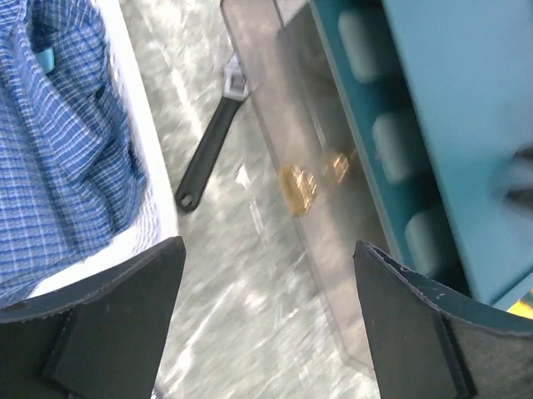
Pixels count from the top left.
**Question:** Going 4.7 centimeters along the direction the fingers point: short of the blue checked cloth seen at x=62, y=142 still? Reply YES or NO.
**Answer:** YES

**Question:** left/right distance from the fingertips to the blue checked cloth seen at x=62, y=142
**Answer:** left by 15.3 centimeters

